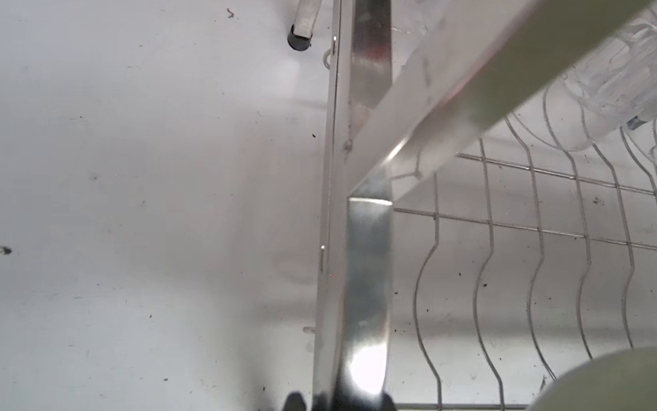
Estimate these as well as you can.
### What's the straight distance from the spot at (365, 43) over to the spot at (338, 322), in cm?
Somewhere around 6.1 cm.

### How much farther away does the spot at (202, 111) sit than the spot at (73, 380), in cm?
5.4 cm more distance.

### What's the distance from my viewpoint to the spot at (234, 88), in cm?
I'd estimate 25.7 cm.

